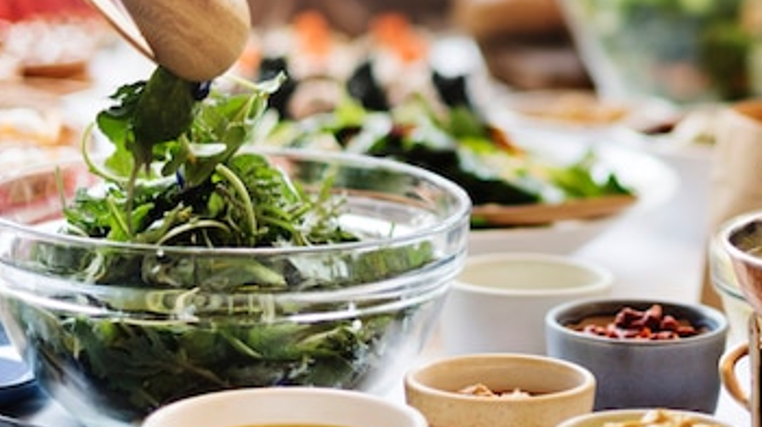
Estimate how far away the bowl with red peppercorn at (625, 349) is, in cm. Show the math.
Edges: (546, 342), (725, 349)
Real size: about 12.9 cm
Size in the image = sqrt((725 - 546)^2 + (349 - 342)^2) = 179 px
Focal length: about 1900 px
Depth = focal length * real size / size in the image = 1900 * 12.9 / 179 = 136.9 cm
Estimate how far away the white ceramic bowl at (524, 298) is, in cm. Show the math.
Edges: (447, 296), (609, 292)
Real size: about 13.6 cm
Size in the image = sqrt((609 - 447)^2 + (296 - 292)^2) = 162 px
Depth = focal length * real size / size in the image = 1900 * 13.6 / 162 = 159.5 cm
